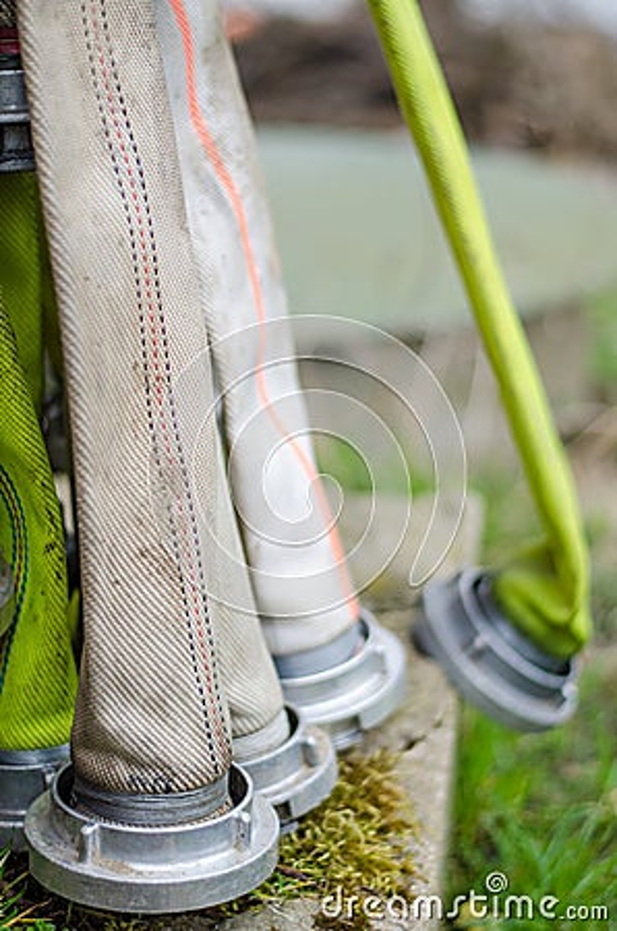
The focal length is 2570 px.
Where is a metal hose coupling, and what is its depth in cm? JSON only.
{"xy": [152, 845], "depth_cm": 121.7}
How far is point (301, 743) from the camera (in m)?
1.358
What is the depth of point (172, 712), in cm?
122.0
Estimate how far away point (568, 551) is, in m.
1.467
